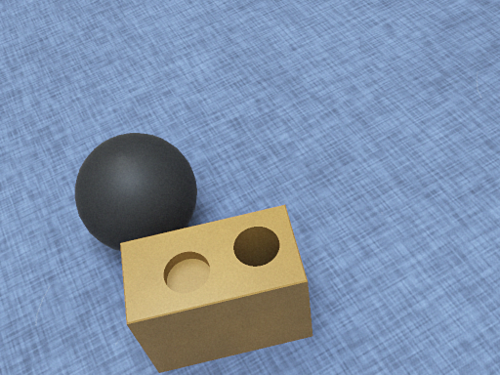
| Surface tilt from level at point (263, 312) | 90 deg |
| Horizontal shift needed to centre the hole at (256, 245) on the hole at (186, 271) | 29 millimetres |
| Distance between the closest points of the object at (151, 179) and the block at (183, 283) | 13 millimetres |
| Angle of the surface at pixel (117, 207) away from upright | 40 deg |
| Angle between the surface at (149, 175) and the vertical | 54 deg |
